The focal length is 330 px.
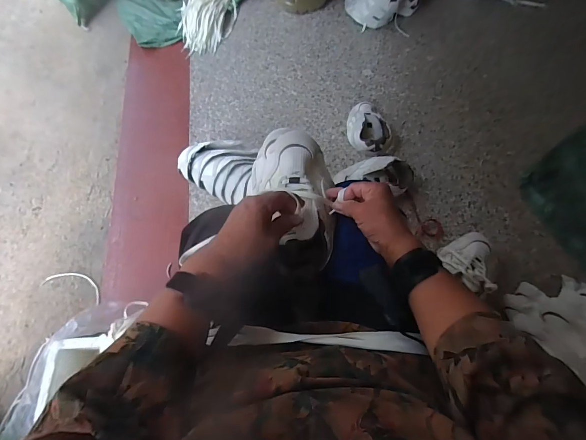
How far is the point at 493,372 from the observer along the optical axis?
277 mm

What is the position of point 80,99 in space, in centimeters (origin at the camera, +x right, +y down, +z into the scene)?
(-73.9, -42.1, 118.5)

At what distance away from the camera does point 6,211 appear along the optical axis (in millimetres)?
1062

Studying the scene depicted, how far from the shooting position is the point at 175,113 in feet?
3.670

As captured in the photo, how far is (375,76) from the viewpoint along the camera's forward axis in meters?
1.197

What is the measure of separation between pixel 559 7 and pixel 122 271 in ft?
7.100

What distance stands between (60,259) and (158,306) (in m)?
0.821

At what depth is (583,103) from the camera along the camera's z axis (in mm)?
1152

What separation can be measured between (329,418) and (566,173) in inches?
48.73

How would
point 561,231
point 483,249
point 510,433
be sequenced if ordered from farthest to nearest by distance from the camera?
point 561,231 > point 483,249 > point 510,433

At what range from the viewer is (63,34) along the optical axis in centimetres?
137.7

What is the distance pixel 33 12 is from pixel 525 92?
2022 mm

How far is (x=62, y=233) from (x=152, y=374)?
89.3 cm

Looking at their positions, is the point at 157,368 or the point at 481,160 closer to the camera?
the point at 157,368

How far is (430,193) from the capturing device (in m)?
0.991

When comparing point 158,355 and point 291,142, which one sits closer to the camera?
point 158,355

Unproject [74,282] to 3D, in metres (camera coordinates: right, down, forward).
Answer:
(-0.600, 0.173, 0.938)

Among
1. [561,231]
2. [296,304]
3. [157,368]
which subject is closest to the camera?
[157,368]

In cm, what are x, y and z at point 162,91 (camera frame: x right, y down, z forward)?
(-44.5, -43.9, 115.2)

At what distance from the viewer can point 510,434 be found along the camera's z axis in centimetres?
23.3

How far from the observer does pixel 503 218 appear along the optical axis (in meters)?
0.958

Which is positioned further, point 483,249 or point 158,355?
point 483,249

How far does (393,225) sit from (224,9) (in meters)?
1.268
